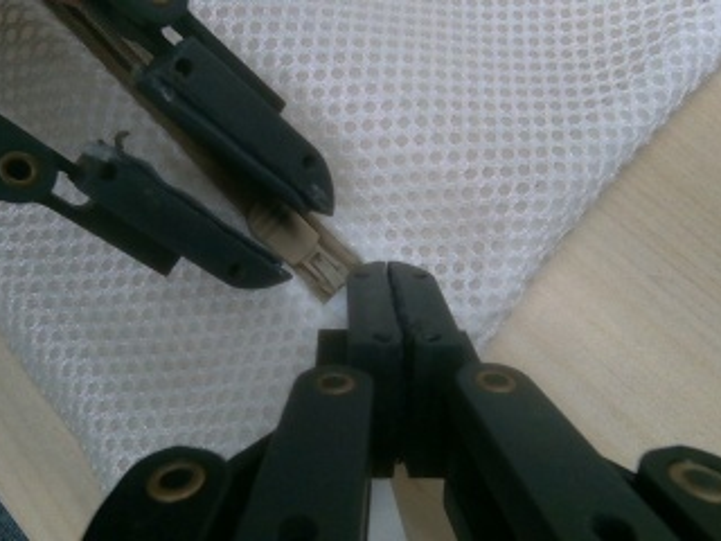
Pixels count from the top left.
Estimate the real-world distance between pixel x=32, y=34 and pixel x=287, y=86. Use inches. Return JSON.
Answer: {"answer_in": 2.6}
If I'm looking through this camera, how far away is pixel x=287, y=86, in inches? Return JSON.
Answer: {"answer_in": 4.8}
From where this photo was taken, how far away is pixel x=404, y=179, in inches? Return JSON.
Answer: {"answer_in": 4.6}
